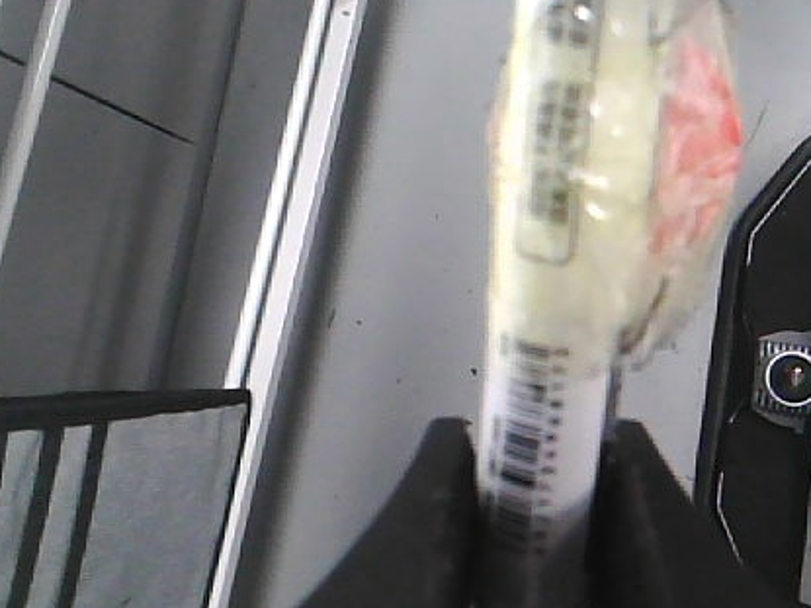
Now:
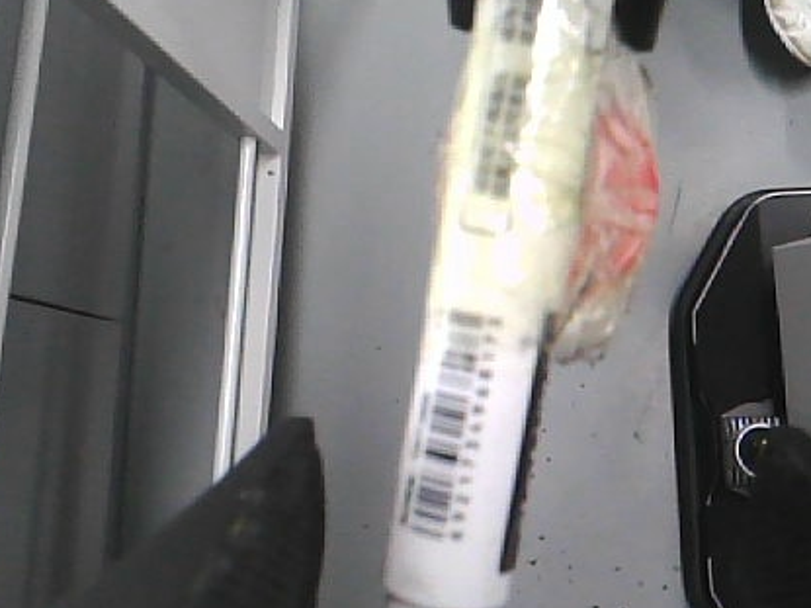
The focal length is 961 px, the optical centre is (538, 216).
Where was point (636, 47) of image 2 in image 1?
moved
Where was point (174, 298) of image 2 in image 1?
[252, 135]
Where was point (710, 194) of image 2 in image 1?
[795, 119]
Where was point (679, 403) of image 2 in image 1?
[721, 321]
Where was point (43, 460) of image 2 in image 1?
[107, 260]
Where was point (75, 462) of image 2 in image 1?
[137, 269]
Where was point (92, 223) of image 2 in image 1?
[182, 46]
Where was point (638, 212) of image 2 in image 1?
moved
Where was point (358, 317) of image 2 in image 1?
[422, 184]
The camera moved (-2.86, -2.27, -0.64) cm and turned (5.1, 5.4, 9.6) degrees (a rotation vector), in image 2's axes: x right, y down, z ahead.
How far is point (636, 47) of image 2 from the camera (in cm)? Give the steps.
In image 1: it moved, so can't triangulate
Estimated depth ≈ 12.4 cm
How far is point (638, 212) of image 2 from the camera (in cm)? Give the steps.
In image 1: it moved, so can't triangulate
Estimated depth ≈ 12.4 cm
